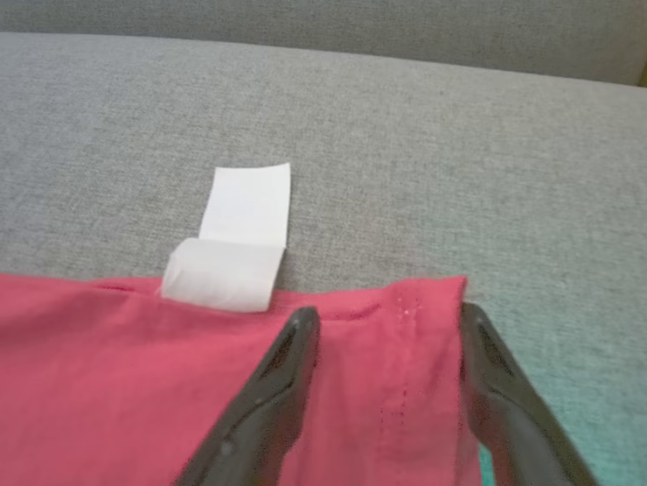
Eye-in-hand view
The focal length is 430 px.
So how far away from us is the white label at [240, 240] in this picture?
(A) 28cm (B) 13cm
(B)
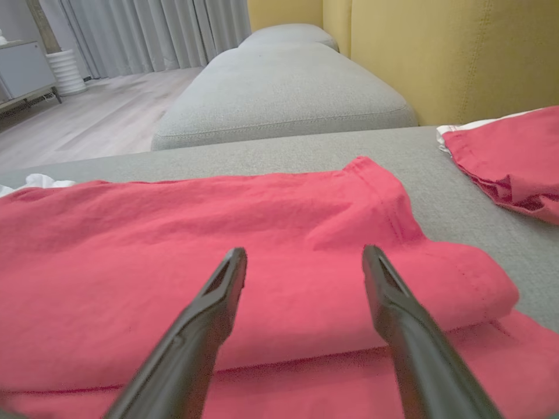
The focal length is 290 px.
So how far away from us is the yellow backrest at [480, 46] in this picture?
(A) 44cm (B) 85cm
(A)
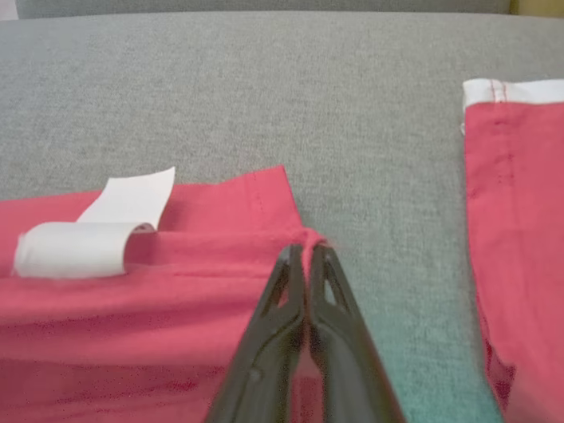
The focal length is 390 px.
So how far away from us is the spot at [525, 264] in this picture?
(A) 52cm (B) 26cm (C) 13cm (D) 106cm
(C)
